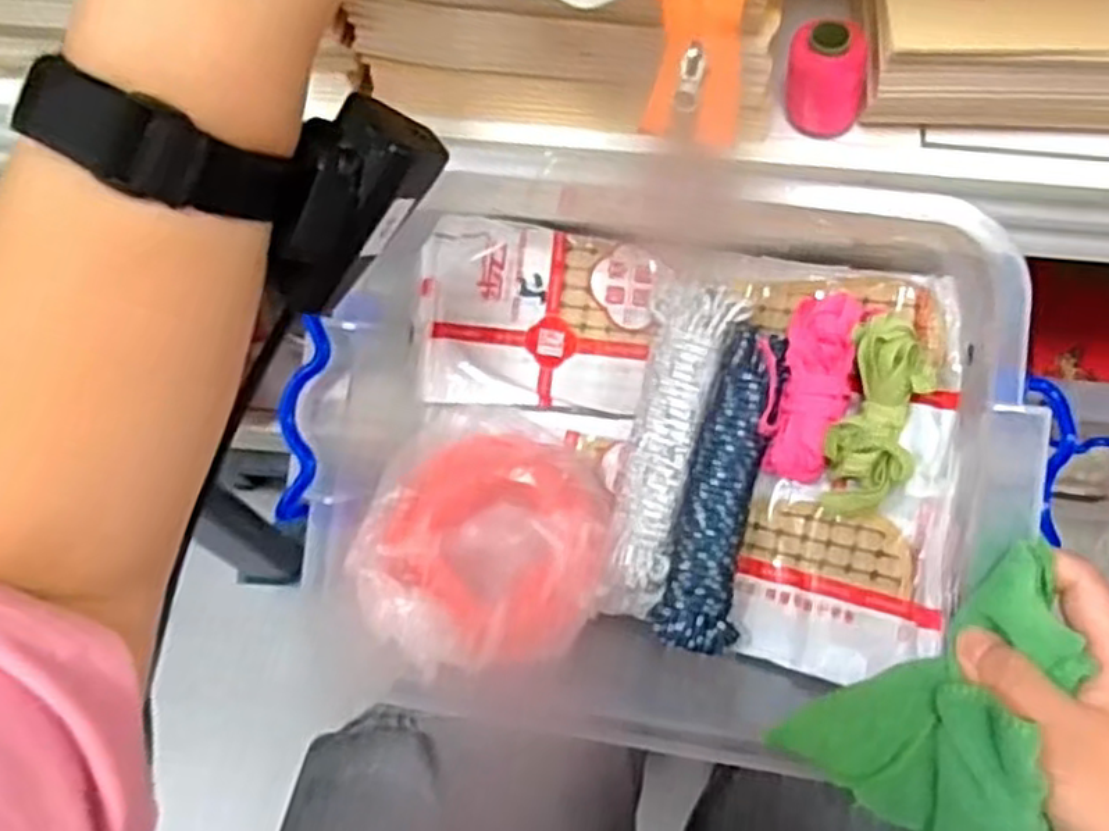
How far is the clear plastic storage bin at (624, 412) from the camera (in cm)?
46.3
